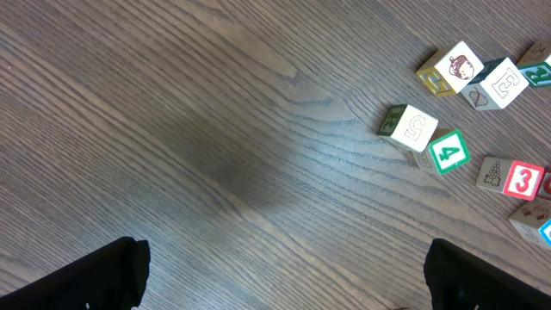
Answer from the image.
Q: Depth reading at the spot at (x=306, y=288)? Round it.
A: Approx. 27 cm
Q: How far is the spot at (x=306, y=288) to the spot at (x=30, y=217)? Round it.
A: Approx. 26 cm
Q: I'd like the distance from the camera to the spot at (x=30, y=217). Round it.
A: Approx. 25 cm
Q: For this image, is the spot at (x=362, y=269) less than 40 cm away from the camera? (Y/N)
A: Y
